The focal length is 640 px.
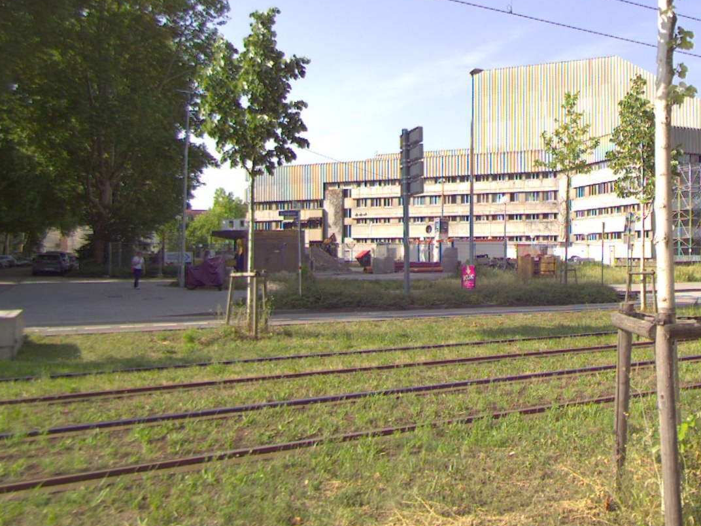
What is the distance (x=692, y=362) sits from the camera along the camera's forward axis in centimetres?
785

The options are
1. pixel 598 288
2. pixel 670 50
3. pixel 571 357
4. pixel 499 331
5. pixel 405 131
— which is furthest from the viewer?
pixel 598 288

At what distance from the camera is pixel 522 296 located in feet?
74.4

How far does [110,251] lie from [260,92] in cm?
3649

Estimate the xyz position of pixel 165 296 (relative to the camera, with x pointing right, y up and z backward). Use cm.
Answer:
(-615, -107, -2347)

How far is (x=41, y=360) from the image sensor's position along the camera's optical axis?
372 inches

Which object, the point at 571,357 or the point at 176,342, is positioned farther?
the point at 176,342

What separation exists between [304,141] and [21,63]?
36.8 meters

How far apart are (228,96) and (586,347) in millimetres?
7315

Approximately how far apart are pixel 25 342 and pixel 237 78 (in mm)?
5152

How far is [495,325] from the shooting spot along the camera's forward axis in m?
12.4

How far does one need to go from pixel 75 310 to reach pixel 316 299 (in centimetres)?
642

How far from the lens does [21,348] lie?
33.5ft

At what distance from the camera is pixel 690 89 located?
3109 mm

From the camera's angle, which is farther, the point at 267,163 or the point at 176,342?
the point at 267,163

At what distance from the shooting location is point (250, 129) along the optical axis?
37.5 ft

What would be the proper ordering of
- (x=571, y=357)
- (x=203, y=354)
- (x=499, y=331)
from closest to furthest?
(x=571, y=357), (x=203, y=354), (x=499, y=331)

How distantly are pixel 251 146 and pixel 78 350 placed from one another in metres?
4.25

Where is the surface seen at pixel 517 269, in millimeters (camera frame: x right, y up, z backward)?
(9312, -370, -34902)

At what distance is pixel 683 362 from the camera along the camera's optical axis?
8.12m

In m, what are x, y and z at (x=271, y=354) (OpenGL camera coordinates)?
(-1.10, -1.26, -9.68)

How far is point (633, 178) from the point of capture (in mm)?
16144

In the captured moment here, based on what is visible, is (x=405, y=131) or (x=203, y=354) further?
(x=405, y=131)
